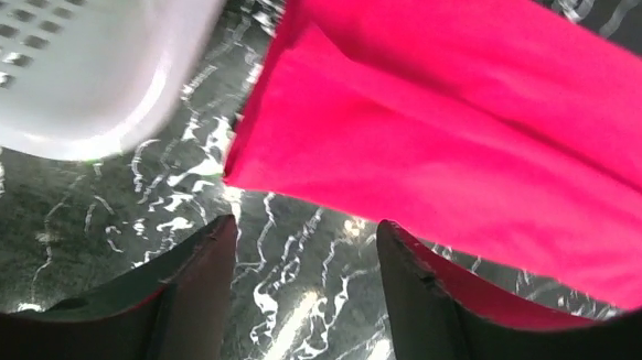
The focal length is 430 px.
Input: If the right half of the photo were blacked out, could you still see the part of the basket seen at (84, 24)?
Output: yes
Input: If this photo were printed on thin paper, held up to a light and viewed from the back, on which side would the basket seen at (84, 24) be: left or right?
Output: right
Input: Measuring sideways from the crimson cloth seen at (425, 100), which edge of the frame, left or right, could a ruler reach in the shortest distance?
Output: right
